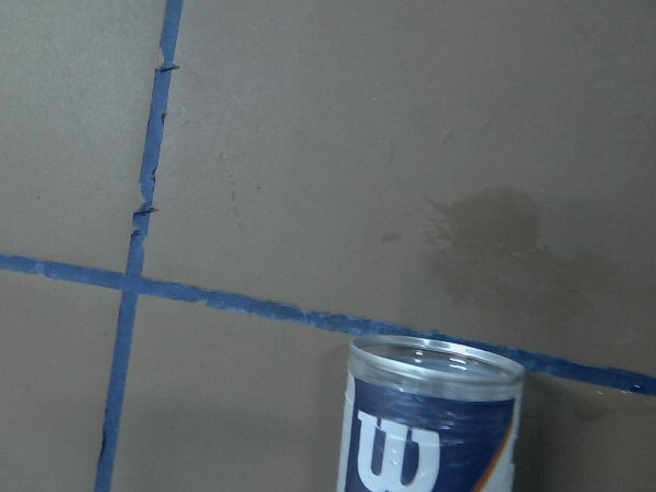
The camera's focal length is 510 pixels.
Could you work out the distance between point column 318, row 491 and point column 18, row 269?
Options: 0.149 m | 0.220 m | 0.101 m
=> 0.220 m
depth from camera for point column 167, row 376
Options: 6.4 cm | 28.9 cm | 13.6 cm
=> 28.9 cm
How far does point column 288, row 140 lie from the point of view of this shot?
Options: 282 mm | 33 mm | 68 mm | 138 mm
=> 282 mm
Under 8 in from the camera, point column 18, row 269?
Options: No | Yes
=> No
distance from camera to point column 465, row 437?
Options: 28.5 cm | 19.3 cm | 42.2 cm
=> 19.3 cm
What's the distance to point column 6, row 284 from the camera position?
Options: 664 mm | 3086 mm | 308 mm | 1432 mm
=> 308 mm
